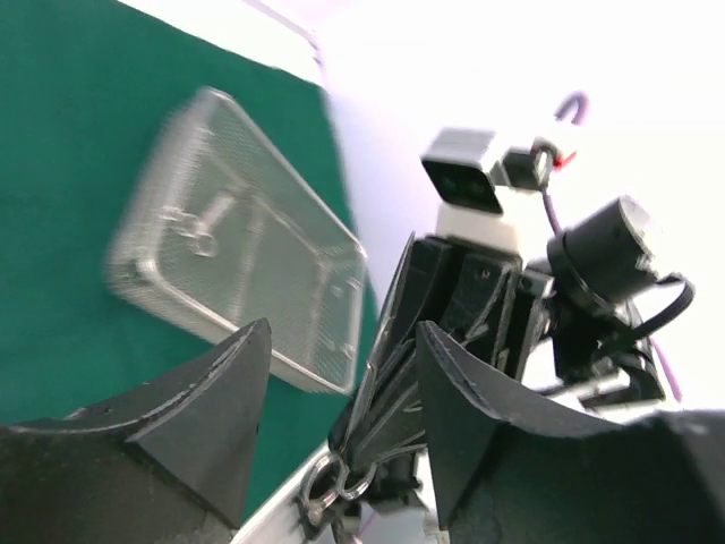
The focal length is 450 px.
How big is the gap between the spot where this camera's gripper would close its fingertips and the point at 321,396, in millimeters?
540

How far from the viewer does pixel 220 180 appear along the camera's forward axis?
0.557 metres

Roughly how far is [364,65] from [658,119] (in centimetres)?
51.7

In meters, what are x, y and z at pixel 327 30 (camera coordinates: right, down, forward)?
(-0.065, -0.495, 0.886)

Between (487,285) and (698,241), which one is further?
(698,241)

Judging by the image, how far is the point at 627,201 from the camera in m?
0.254

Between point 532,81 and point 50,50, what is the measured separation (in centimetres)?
67.5

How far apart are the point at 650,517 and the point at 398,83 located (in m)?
0.896

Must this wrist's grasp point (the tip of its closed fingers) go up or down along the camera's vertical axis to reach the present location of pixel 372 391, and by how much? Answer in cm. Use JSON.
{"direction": "down", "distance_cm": 3.9}

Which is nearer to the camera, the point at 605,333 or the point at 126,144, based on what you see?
the point at 605,333

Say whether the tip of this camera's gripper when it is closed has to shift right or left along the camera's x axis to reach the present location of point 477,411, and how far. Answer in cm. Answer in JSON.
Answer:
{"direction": "right", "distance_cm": 2.5}

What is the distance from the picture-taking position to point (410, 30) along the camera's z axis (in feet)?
2.673

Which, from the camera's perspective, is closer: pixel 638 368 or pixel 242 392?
pixel 242 392

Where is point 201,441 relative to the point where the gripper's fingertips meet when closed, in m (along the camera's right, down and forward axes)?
(-0.025, 0.014, -0.065)

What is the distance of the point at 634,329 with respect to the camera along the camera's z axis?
0.939 ft

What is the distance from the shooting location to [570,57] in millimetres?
709

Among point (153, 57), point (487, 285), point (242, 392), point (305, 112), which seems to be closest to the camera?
point (242, 392)

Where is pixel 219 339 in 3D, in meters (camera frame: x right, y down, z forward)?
(-0.150, 0.066, 0.474)

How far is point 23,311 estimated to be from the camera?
0.342 meters

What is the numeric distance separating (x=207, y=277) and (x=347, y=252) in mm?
265

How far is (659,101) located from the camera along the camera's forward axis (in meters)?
0.666

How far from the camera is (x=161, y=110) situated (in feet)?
1.622

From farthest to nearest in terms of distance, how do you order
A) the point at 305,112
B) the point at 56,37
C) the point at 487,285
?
the point at 305,112, the point at 56,37, the point at 487,285

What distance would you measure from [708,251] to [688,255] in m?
0.027

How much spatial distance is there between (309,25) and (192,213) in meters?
0.572

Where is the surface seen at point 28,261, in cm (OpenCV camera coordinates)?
(-26.5, -1.3, 35.2)

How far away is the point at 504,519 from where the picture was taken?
6.5 centimetres
